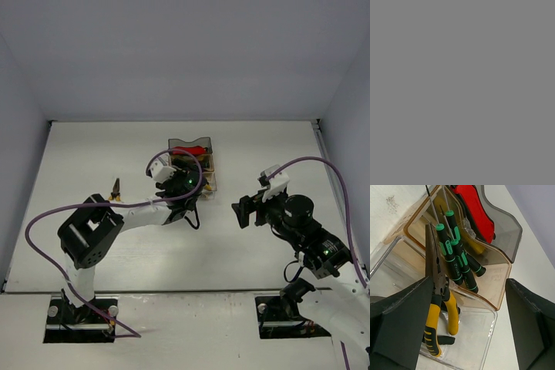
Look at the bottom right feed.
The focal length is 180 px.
The red cutter located at column 478, row 207 is at a depth of 0.254 meters.
I need to move sideways to line up with the red cutter located at column 478, row 207, and the move is 0.008 meters to the right.
